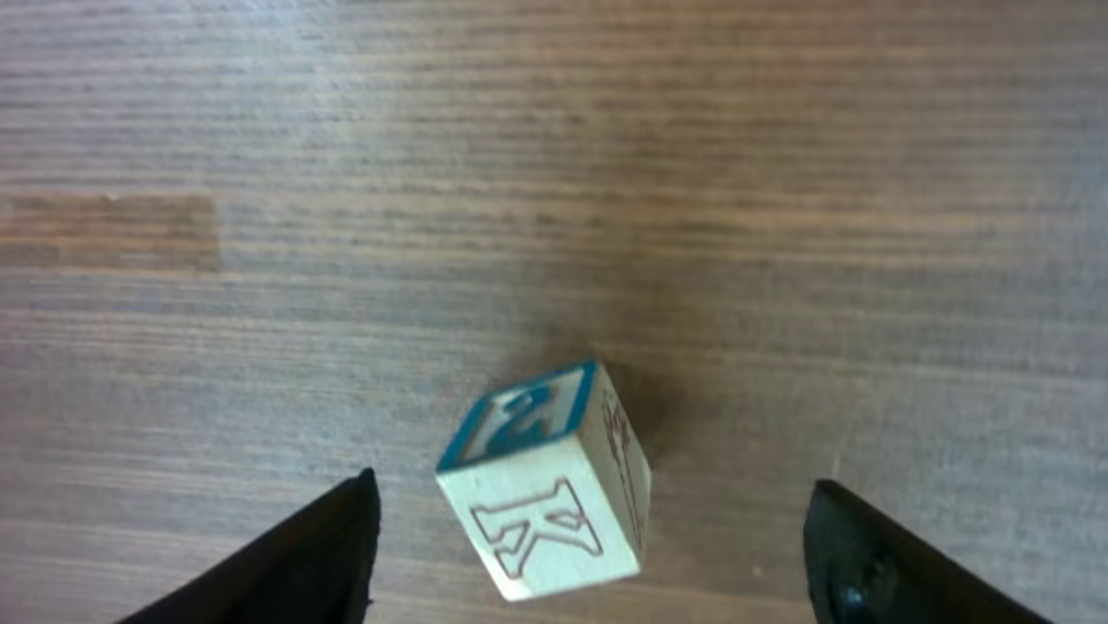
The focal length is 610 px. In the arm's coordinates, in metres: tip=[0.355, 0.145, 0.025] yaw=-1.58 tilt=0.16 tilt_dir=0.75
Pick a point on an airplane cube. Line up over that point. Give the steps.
Airplane cube: pixel (542, 471)
Going straight down, the gripper lands at: (593, 493)
Offset right in the picture ≈ -0.008 m
Offset up in the picture ≈ 0.003 m
Picture right, in the arm's axes = (cos(yaw), sin(yaw)) = (cos(-1.58), sin(-1.58)) = (-0.009, -1.000)
Picture up, in the arm's axes = (-sin(yaw), cos(yaw)) = (1.000, -0.009)
Move = offset right × picture right + offset up × picture up = -0.008 × (-0.009, -1.000) + 0.003 × (1.000, -0.009) = (0.003, 0.008) m
Goal = tip + move = (0.355, 0.145) + (0.003, 0.008) = (0.358, 0.153) m
Distance to move = √(0.003² + 0.008²) = 0.009 m
Lined up before moving (within 0.02 m)? 0.009 < 0.02, so yes
